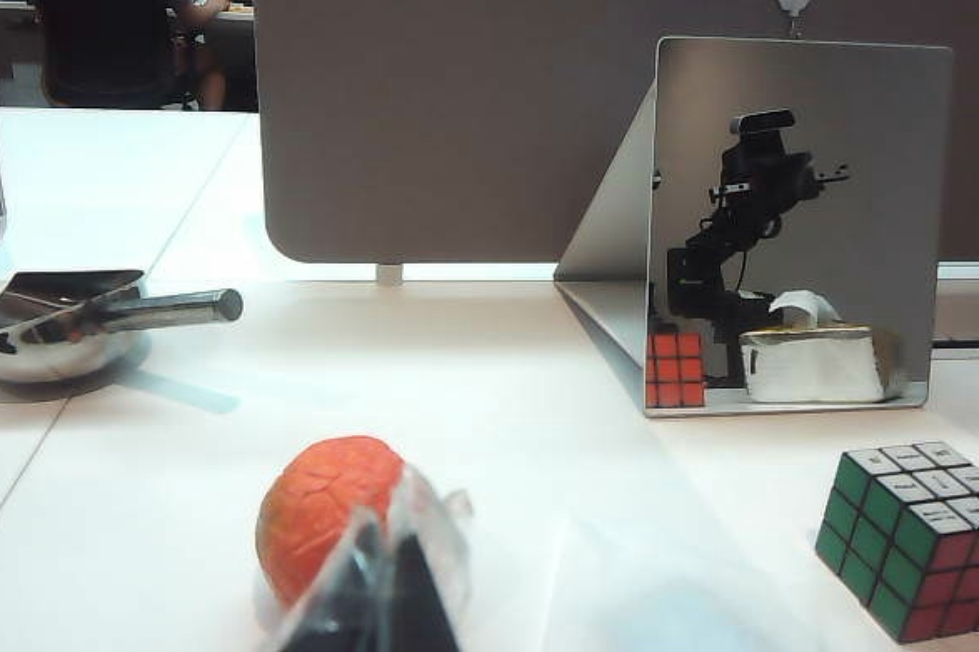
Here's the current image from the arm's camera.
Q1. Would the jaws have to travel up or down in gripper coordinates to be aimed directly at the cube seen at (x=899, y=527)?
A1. Down

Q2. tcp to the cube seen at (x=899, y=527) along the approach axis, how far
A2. Roughly 15.9 centimeters

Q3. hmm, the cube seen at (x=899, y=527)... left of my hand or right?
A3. Right

